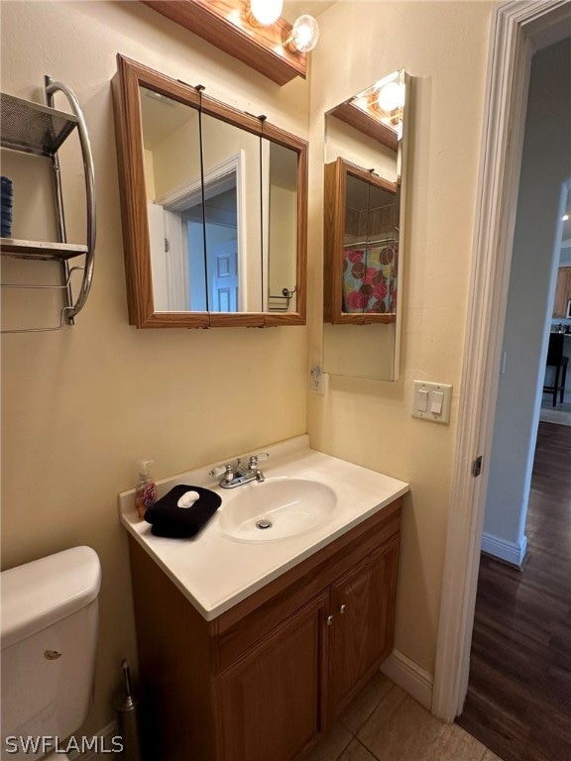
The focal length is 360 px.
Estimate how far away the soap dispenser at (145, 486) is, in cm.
108.7
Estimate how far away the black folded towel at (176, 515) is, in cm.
98.0
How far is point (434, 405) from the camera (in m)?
1.188
